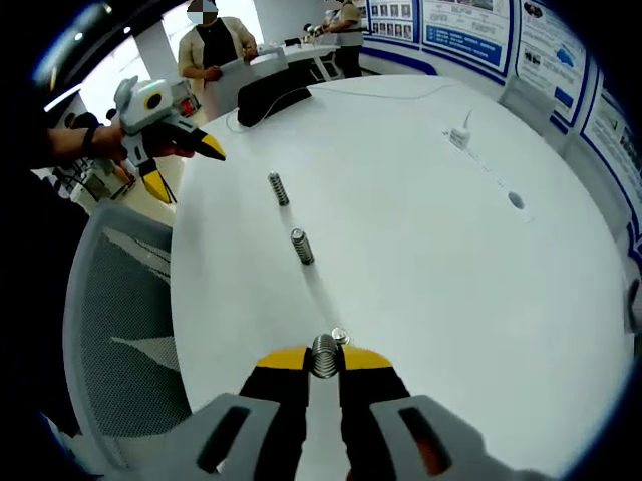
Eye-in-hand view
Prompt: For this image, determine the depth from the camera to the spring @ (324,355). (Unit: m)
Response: Roughly 0.104 metres from the viewpoint.

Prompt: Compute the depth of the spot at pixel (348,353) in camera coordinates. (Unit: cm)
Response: I'd say 9.7 centimetres.

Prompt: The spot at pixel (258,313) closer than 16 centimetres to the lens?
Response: no

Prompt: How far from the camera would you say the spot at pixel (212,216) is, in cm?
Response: 31.2 centimetres or so.

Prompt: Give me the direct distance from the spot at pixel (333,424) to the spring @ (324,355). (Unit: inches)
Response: About 5.2 inches.

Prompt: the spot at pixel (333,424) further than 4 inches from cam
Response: yes

